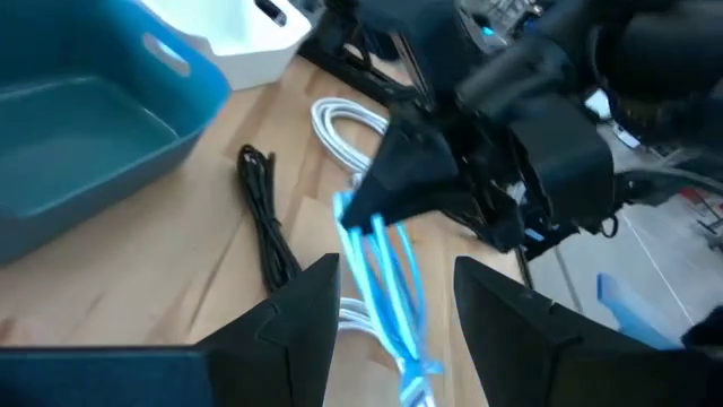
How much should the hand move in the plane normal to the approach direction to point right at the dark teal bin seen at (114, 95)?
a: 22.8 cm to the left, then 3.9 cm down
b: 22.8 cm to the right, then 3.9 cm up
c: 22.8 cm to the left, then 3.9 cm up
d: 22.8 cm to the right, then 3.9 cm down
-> c: 22.8 cm to the left, then 3.9 cm up
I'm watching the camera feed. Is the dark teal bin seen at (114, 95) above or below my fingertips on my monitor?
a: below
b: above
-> b: above
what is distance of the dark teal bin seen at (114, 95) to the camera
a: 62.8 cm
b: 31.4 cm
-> b: 31.4 cm
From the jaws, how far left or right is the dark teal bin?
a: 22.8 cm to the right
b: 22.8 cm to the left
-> b: 22.8 cm to the left
